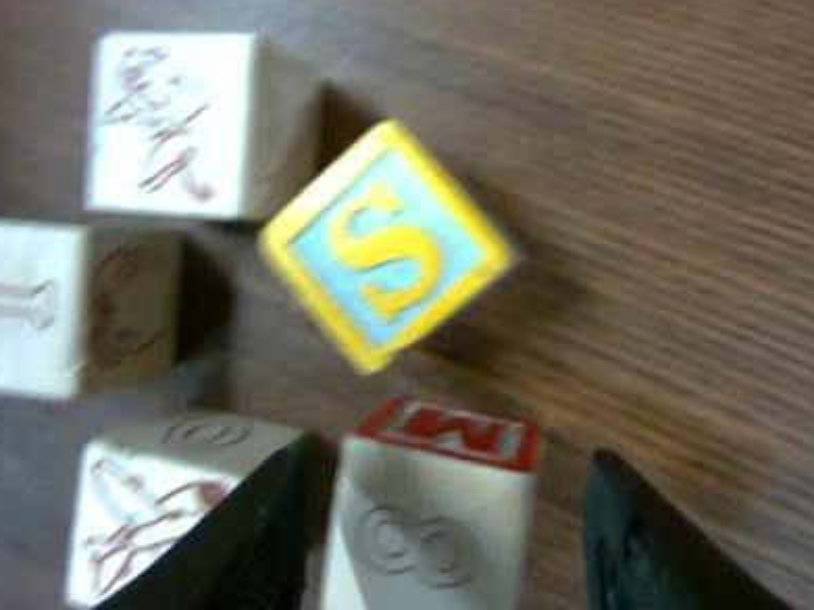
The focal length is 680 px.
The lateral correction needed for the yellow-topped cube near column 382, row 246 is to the left.
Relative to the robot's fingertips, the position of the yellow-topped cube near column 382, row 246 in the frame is higher.
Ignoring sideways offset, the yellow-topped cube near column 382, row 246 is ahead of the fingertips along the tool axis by 0.9 in.
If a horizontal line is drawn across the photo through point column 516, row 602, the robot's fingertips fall above it.
